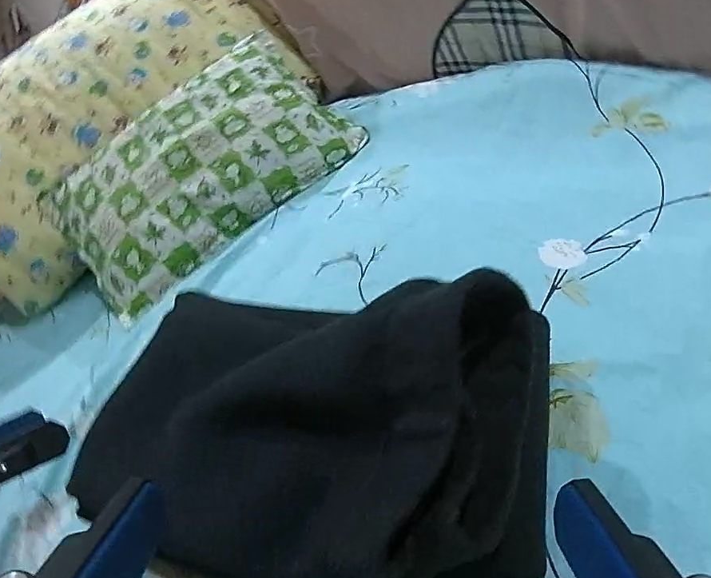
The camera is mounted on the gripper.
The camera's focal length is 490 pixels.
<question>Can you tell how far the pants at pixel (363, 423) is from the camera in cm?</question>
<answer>approx. 17.3 cm</answer>
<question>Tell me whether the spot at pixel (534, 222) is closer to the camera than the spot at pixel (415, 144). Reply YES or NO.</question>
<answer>YES</answer>
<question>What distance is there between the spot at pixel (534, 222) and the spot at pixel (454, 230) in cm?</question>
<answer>approx. 5.9 cm</answer>
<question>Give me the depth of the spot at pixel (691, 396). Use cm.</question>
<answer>approx. 18.2 cm</answer>
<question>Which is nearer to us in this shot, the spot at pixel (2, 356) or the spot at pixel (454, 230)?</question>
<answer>the spot at pixel (454, 230)</answer>
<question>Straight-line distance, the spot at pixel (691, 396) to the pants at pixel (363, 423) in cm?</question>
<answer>approx. 15.2 cm</answer>
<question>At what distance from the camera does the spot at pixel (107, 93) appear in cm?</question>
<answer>approx. 54.9 cm</answer>
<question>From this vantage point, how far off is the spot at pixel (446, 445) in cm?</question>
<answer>approx. 14.5 cm</answer>
